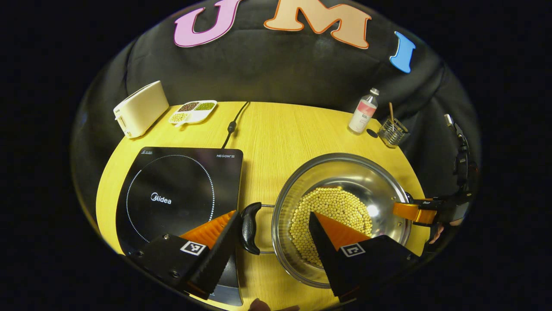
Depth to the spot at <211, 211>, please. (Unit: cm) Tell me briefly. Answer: 14.4 cm, roughly.
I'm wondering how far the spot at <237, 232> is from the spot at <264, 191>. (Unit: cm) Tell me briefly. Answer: Roughly 11.1 cm.
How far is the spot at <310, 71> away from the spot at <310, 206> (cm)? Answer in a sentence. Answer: My estimate is 41.2 cm.
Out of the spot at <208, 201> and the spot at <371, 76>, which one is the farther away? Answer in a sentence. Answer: That's the spot at <371, 76>.
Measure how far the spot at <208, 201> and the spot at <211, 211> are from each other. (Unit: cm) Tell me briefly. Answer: 1.5 cm
